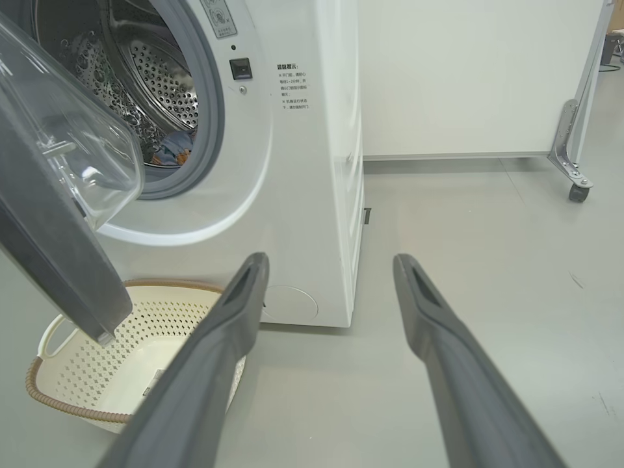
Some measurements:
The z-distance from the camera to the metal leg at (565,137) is 885 millimeters.
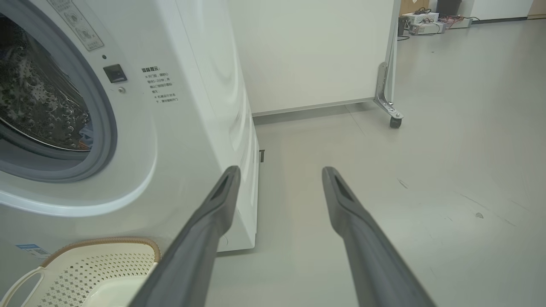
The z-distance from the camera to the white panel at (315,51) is 808 millimeters.
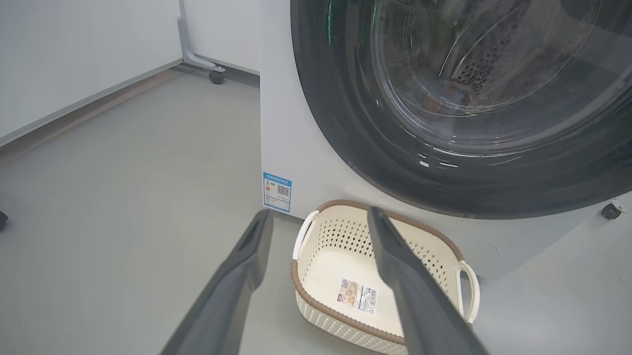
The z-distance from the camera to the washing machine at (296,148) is 421 millimeters.
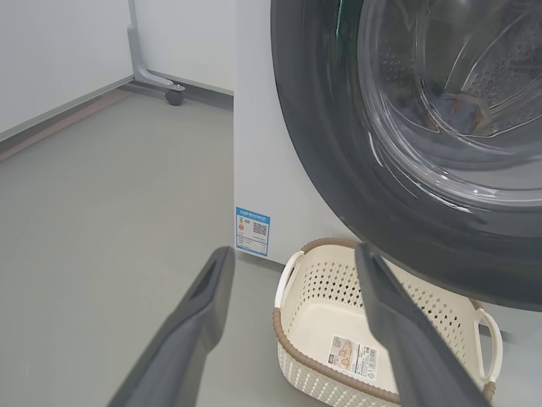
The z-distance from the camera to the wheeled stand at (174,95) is 1103 millimeters.
